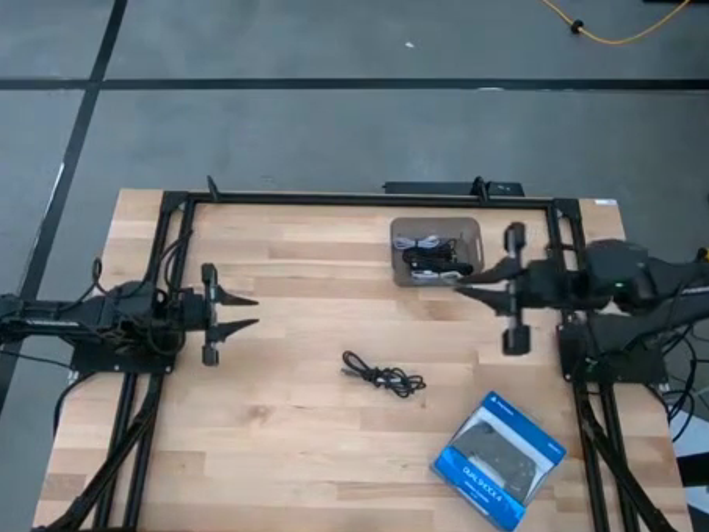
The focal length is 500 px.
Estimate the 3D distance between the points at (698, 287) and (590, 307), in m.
0.152
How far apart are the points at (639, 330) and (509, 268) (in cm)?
36.0
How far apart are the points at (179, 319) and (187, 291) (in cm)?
6.7
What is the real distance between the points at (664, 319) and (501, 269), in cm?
37.5
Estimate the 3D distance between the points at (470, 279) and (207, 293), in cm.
47.7
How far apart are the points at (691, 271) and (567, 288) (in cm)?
18.3
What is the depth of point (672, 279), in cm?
68.2
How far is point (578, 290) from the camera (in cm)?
67.1
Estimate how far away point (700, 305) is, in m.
0.814
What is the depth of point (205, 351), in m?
0.855
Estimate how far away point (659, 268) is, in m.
0.686
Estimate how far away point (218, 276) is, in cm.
94.2
